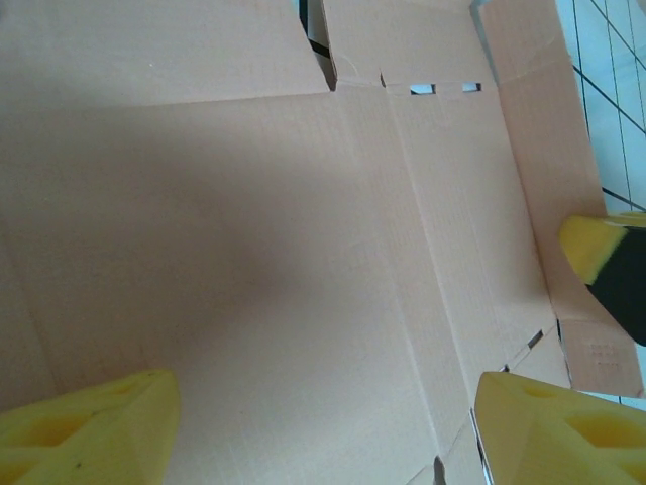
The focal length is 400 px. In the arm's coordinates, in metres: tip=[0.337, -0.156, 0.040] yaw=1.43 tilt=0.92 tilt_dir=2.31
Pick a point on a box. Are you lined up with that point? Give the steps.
Box: at (326, 255)
Where the gripper would land if it went straight down: (259, 377)
Gap right in the picture ≈ 0.025 m
Gap up in the picture ≈ 0.039 m
Picture right, in the arm's axes = (cos(yaw), sin(yaw)) = (cos(1.43), sin(1.43)) = (0.140, 0.990)
Picture up, in the arm's axes = (-sin(yaw), cos(yaw)) = (-0.990, 0.140)
Move = gap right × picture right + gap up × picture up = 0.025 × (0.140, 0.990) + 0.039 × (-0.990, 0.140) = (-0.035, 0.030) m
Target = tip + move = (0.337, -0.156) + (-0.035, 0.030) = (0.302, -0.126) m
Length of the move = √((-0.035)² + 0.030²) = 0.046 m
Lined up (within 0.02 m)? 0.046 ≥ 0.02, so no
